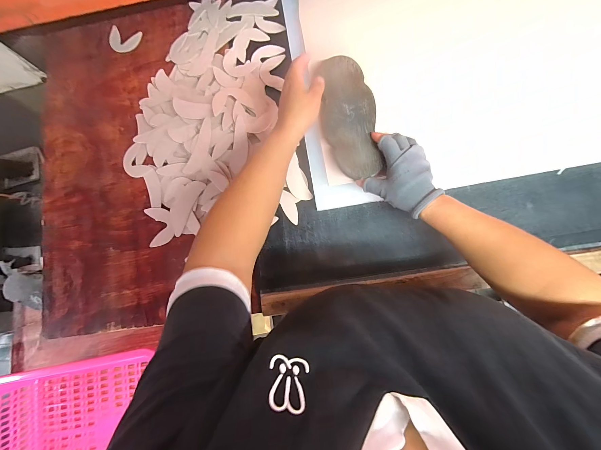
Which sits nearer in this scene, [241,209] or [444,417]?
[444,417]

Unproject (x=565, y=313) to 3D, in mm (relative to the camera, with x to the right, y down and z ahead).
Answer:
(265, 89, 257)

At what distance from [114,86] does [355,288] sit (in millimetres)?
624

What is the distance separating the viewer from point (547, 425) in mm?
144

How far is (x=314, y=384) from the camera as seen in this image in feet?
0.60

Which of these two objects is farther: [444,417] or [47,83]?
[47,83]

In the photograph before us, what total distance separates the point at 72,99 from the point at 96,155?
0.487 ft

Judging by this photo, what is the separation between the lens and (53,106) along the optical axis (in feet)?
1.80

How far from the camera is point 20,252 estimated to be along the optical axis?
1541mm

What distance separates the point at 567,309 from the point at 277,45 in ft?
1.93

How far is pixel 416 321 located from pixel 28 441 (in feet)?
3.26

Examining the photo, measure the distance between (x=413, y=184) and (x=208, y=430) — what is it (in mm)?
346

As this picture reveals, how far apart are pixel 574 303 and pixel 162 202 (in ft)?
1.93

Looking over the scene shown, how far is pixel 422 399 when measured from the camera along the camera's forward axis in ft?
0.54

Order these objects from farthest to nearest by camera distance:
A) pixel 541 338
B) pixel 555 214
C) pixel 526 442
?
1. pixel 555 214
2. pixel 541 338
3. pixel 526 442

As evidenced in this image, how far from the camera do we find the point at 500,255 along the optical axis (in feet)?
0.97

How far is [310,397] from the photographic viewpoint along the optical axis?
17.4cm

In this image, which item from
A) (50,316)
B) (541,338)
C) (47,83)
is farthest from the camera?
(47,83)

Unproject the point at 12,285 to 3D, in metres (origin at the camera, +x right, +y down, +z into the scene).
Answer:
(-0.761, 0.159, 0.681)

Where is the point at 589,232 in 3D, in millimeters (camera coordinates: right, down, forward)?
(465, 12, 414)

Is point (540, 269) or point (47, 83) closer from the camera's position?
point (540, 269)

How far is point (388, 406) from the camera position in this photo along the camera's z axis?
0.16 meters

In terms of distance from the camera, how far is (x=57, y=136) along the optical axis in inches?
20.81
